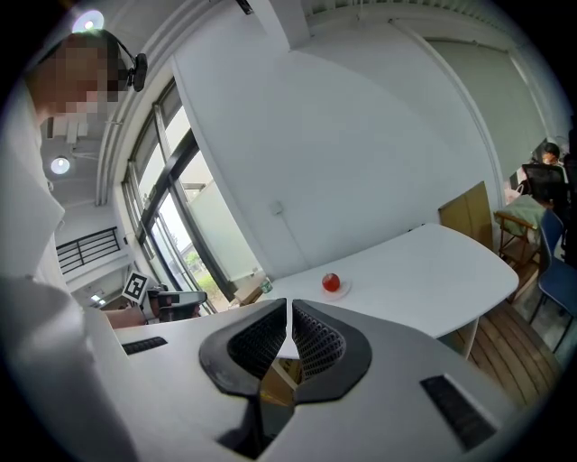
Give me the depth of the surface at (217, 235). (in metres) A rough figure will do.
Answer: 1.55 meters.
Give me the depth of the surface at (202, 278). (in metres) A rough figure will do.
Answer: 1.92 meters.
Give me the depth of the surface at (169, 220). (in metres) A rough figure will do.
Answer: 1.84 meters.
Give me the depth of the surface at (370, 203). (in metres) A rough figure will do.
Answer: 0.79 meters.
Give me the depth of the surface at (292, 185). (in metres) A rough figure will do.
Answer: 0.89 meters.
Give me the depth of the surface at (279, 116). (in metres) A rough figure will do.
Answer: 0.80 meters.
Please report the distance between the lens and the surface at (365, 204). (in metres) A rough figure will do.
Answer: 0.80 meters.
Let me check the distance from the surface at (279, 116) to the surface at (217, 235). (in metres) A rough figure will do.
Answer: 1.40 meters.
